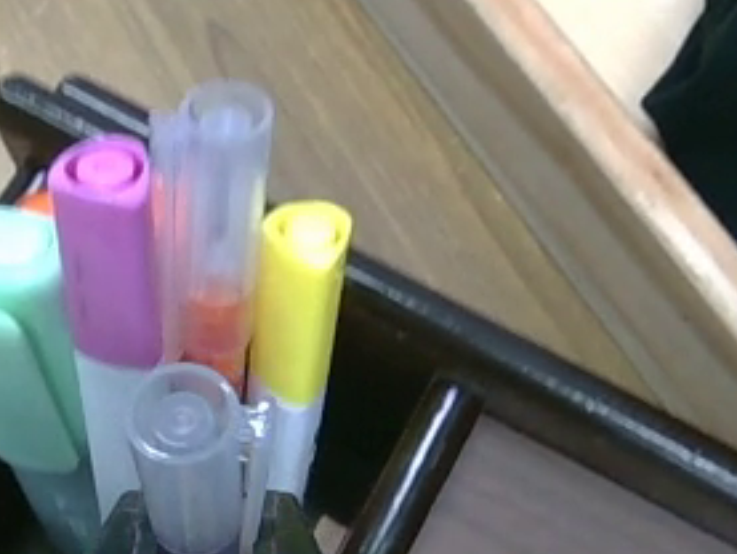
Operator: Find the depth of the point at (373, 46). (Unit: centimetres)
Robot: Around 34.8 centimetres.
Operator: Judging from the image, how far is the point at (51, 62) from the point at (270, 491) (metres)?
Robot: Somewhere around 0.224 metres.
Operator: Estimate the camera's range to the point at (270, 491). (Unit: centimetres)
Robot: Approximately 15.0 centimetres.
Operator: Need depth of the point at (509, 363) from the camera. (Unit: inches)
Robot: The depth is 6.1 inches.
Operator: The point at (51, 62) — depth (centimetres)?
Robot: Roughly 33.1 centimetres.
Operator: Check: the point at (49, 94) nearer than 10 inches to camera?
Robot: Yes
